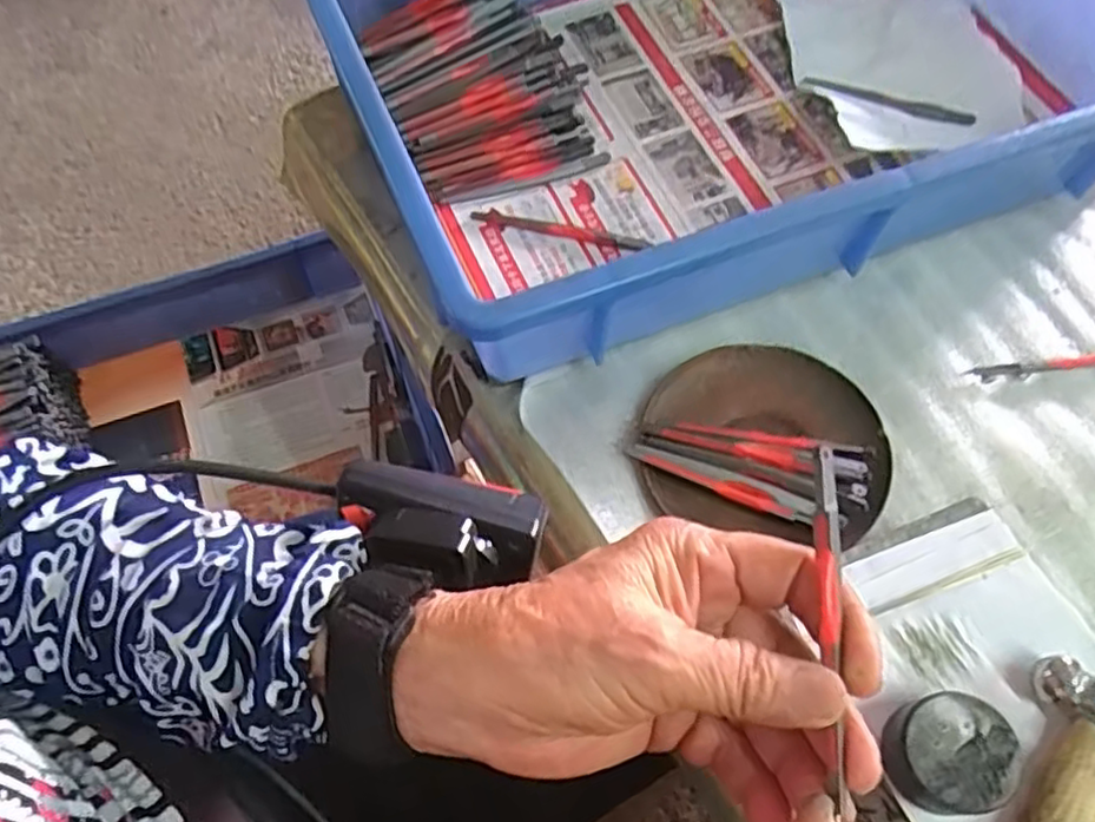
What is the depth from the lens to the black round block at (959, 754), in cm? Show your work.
Edges: (881, 749), (1021, 749)
Actual size across the line of sight ≈ 4.7 cm
Size in the image = 1021 − 881 = 140 px
Focal length ≈ 780 px
Depth = focal length × actual size ÷ size in the image = 780 × 4.7 ÷ 140 = 26.2 cm
